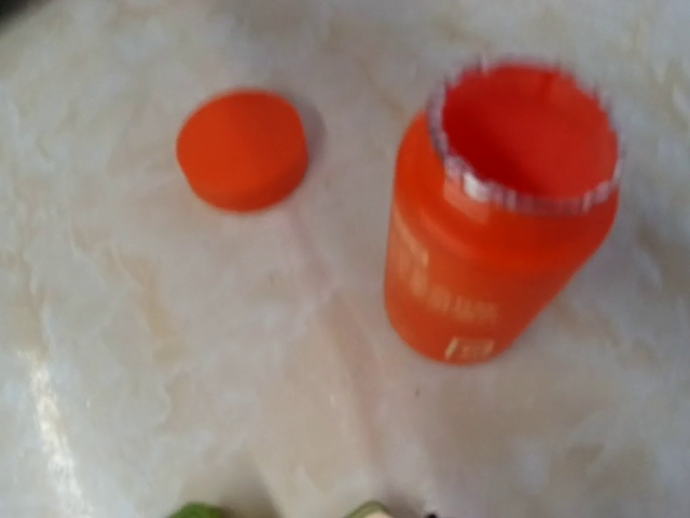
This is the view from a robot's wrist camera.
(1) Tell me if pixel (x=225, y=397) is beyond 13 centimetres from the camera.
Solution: Yes.
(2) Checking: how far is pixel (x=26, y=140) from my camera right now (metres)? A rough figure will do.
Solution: 0.24 metres.
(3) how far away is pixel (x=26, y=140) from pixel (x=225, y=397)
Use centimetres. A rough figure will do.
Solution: 16 centimetres.
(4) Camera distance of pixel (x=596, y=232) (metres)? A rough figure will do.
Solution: 0.11 metres.
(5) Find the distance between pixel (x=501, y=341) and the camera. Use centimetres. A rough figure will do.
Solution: 16 centimetres.
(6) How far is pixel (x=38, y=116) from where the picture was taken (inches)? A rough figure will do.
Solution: 10 inches.
